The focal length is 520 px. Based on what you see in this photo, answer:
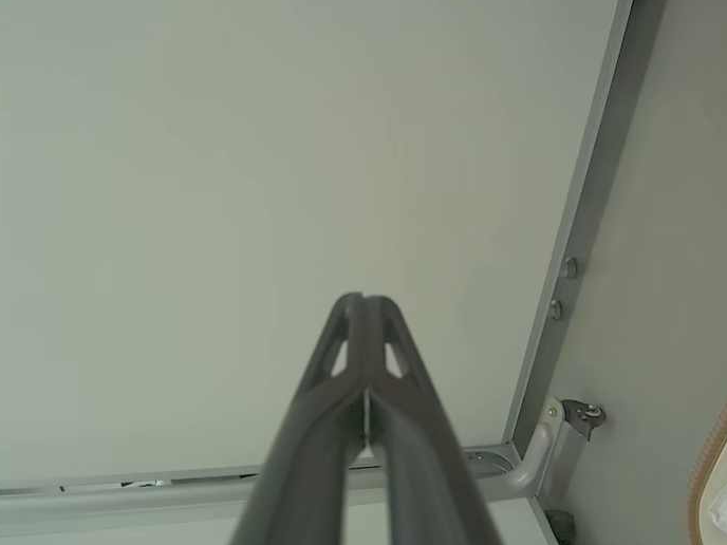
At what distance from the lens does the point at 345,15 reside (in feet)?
2.181

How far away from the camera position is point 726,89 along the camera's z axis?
2.052 feet

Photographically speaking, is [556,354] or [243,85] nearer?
[243,85]

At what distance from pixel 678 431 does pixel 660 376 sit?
80 mm

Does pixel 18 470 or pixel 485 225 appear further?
pixel 18 470

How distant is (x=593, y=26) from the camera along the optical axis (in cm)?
69.5

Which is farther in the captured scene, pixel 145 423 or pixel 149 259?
pixel 145 423

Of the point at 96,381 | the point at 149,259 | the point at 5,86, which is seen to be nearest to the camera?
the point at 5,86

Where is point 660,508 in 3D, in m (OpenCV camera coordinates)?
(0.432, 0.341, 0.717)

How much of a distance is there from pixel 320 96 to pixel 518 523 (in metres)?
0.808

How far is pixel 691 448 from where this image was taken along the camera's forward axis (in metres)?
0.666

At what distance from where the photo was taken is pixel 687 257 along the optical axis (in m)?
0.684

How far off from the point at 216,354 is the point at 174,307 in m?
0.113

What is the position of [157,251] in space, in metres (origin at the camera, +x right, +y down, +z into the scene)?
(-0.315, -0.032, 0.783)

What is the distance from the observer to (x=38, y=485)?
1000 millimetres

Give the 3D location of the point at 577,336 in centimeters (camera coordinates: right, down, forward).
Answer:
(39.7, 11.8, 94.6)

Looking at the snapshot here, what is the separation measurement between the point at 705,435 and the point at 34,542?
1078 mm

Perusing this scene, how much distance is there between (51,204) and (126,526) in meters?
0.589

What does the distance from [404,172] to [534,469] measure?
59.3 centimetres

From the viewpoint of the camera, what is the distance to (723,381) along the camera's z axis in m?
0.621

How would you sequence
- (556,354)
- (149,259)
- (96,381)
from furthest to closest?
(556,354)
(96,381)
(149,259)

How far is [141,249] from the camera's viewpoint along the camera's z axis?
0.776 meters

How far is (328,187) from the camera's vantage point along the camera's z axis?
2.533 ft
